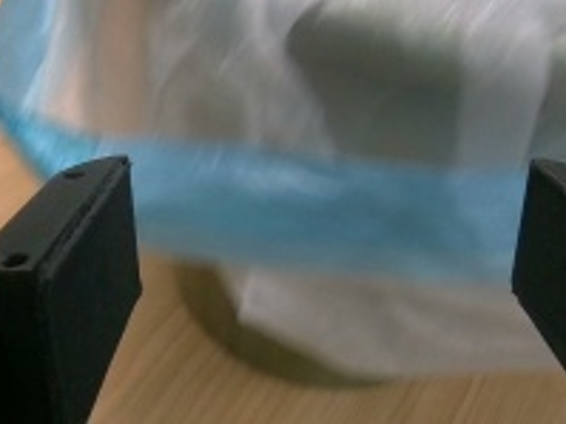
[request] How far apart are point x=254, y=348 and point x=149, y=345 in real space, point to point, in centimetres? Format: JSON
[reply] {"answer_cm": 5.2}
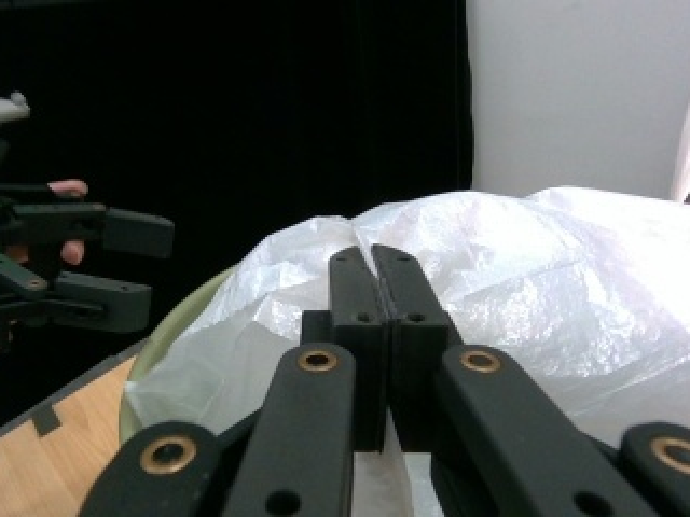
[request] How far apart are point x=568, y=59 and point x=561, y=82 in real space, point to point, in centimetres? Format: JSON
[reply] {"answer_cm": 7.8}
